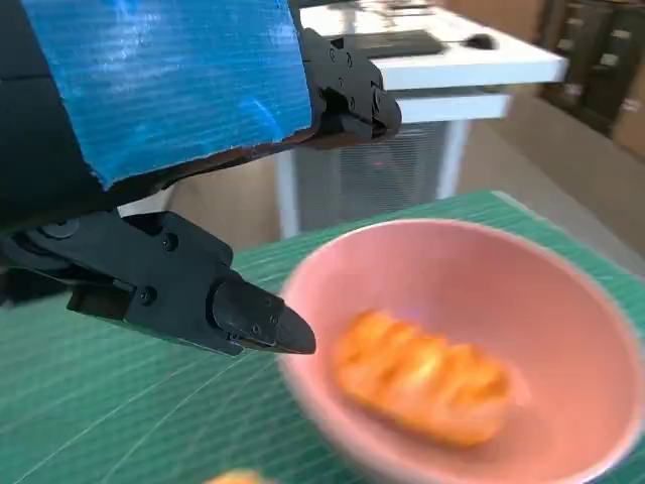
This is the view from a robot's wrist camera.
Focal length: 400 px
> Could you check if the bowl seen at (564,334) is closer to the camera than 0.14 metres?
No
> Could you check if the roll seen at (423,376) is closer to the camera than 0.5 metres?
Yes
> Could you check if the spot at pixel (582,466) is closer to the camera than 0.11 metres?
No
